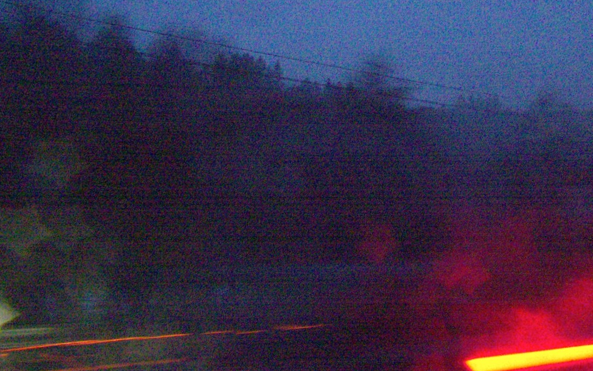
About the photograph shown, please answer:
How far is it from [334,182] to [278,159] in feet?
38.3

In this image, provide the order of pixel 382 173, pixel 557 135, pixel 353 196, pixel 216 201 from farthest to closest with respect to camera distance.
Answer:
pixel 557 135 > pixel 216 201 > pixel 382 173 > pixel 353 196

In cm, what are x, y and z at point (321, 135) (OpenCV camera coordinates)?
(152, -280, 3229)

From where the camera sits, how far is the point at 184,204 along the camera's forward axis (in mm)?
35279

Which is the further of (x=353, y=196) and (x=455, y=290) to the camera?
(x=353, y=196)

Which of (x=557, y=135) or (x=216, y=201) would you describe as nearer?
(x=216, y=201)

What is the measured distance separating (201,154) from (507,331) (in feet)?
115

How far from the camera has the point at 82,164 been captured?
37.2 m

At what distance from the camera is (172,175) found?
32348 mm

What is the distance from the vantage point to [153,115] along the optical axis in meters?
31.3

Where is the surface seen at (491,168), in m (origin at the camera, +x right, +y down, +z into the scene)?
(19.61, -1.77, 52.67)

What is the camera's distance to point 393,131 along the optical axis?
26.8m

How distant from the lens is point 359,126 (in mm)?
27105

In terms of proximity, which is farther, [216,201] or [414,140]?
[216,201]

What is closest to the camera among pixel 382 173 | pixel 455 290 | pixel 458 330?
pixel 458 330

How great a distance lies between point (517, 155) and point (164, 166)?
37.4 meters

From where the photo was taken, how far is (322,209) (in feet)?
105

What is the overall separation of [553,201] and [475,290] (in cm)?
3794

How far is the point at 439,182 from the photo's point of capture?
25076 mm

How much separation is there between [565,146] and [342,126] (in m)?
35.3

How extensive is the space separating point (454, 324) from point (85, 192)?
30093 mm

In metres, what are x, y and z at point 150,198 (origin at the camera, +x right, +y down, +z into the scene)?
(-8.90, 0.87, 35.10)

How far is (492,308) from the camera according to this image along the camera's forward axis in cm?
302
